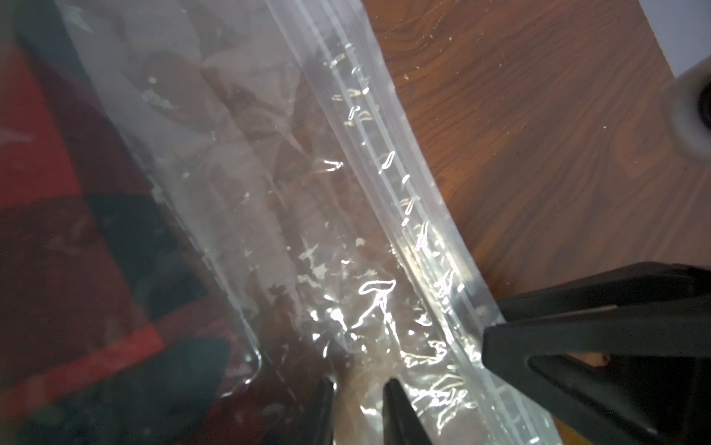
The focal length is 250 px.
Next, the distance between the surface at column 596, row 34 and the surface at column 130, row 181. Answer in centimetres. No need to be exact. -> 33 centimetres or so.
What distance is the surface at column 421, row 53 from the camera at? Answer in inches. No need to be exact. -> Maybe 6 inches.
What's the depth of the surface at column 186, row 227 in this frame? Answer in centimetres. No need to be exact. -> Estimated at 9 centimetres.
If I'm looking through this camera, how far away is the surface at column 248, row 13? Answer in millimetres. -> The camera is 101 millimetres from the surface at column 248, row 13.
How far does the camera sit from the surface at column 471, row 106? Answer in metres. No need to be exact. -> It's roughly 0.15 metres from the lens.
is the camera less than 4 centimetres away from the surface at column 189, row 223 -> No
